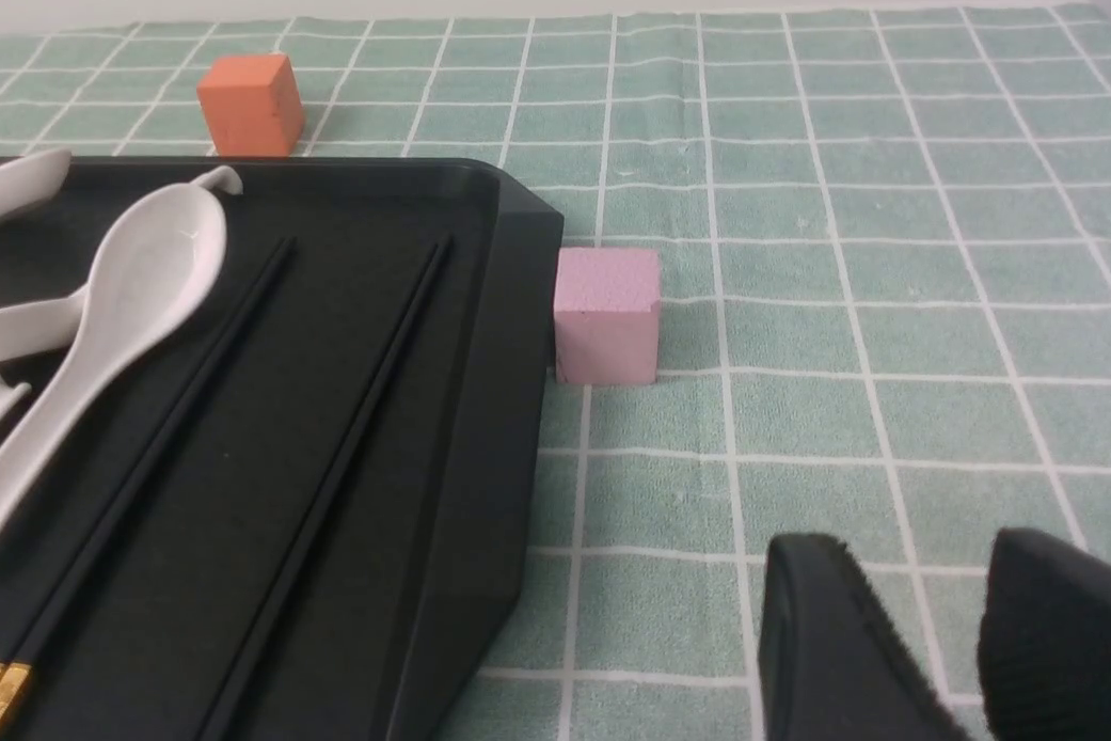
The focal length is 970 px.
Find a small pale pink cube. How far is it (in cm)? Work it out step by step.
Position in the image: (606, 314)
Edges: (605, 384), (608, 247)
Span in the image = √((608 - 605)² + (384 - 247)²) = 137 px
Real span ≈ 4.7 cm
Depth = focal length · real span / span in the image = 970 · 4.7 / 137 = 33.3 cm
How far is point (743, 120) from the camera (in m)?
0.457
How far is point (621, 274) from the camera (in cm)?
32.5
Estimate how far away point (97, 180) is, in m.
0.432
